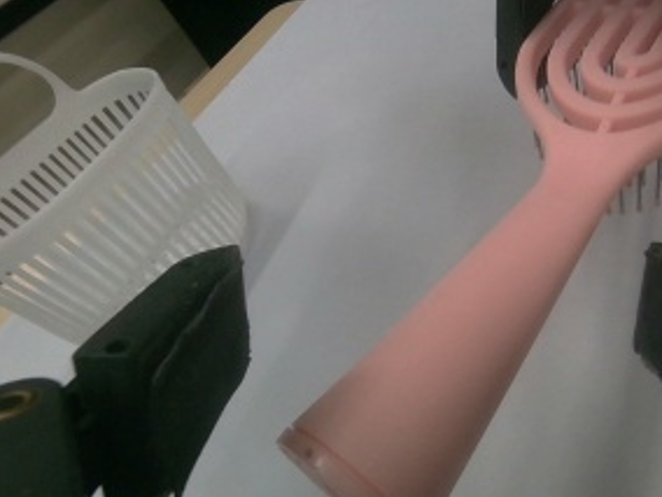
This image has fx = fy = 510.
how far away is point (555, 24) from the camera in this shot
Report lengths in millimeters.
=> 153
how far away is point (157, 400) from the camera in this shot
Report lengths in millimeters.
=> 68
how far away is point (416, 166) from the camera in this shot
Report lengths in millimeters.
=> 282
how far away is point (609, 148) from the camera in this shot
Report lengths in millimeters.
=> 120
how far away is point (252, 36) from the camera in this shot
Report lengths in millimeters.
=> 587
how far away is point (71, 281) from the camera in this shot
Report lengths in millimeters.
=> 241
